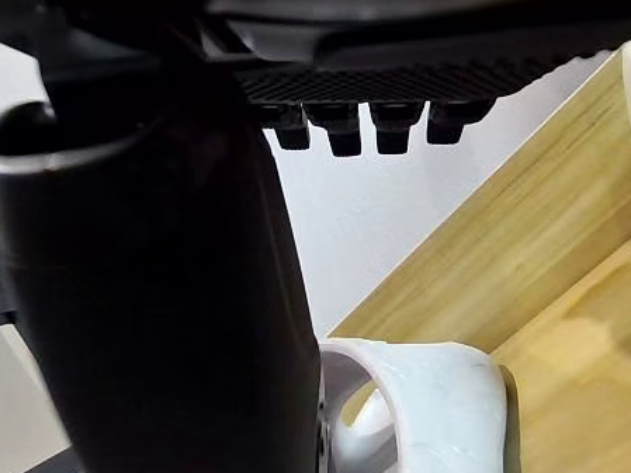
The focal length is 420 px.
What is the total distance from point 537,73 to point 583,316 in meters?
0.154

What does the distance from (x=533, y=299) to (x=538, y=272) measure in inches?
0.52

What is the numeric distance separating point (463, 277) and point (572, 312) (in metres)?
0.051

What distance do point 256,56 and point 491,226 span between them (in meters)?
0.174

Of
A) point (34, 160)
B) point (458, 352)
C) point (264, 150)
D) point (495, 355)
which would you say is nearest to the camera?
point (34, 160)

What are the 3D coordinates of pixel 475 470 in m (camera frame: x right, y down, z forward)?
(0.049, 0.071, 0.131)

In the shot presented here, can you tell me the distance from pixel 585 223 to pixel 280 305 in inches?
7.06

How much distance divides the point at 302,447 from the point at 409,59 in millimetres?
63

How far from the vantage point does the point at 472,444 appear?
0.447 ft

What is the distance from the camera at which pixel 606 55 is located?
0.704 feet

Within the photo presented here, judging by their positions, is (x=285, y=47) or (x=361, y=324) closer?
(x=285, y=47)

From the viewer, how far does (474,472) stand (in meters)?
0.130

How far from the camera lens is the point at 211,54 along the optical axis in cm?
6.0

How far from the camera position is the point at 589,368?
0.157m

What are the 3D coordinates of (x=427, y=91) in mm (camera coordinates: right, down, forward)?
(21, -27, 75)

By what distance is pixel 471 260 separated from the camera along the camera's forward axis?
0.211 m

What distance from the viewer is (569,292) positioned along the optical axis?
19.1 centimetres

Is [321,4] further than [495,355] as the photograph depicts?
No

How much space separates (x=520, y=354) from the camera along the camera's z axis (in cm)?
19.8

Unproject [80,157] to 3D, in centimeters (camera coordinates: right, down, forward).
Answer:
(-2.6, -0.9, 4.8)

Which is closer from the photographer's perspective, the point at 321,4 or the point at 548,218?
the point at 321,4

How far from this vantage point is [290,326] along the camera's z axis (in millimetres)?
64

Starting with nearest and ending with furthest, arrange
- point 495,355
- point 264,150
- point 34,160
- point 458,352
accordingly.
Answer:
1. point 34,160
2. point 264,150
3. point 458,352
4. point 495,355
